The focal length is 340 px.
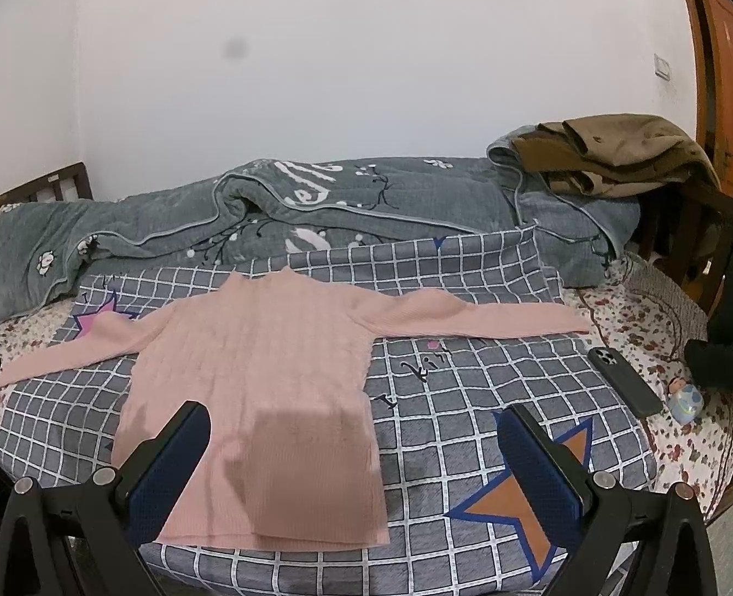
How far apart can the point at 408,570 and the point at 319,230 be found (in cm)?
60.8

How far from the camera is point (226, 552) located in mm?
239

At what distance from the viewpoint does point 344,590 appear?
21.8 centimetres

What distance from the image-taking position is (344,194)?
725mm

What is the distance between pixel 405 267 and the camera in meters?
0.644

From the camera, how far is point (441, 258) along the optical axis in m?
0.631

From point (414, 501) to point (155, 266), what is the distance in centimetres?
69.1

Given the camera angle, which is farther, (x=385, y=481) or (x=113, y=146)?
(x=113, y=146)

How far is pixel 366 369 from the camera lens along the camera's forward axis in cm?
42.5

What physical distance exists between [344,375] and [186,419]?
328 mm

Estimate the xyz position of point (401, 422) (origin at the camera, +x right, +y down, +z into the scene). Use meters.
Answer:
(0.038, 0.135, 0.347)

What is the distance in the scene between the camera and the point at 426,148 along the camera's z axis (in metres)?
0.931

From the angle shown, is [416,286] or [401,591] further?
[416,286]

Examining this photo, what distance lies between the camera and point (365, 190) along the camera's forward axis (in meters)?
0.731

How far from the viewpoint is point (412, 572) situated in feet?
0.749

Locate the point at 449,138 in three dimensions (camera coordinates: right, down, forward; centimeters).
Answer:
(25.1, -47.8, 91.2)

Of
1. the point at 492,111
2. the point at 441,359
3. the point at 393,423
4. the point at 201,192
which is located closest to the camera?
the point at 393,423

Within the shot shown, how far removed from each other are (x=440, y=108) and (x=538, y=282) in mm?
609

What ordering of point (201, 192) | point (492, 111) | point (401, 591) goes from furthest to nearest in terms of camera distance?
1. point (492, 111)
2. point (201, 192)
3. point (401, 591)

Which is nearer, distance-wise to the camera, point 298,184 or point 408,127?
point 298,184

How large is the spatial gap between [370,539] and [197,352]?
357 mm

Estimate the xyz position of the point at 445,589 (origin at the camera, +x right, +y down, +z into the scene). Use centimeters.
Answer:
(7.4, 25.9, 21.1)

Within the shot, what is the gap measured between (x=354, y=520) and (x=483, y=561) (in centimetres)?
13.1
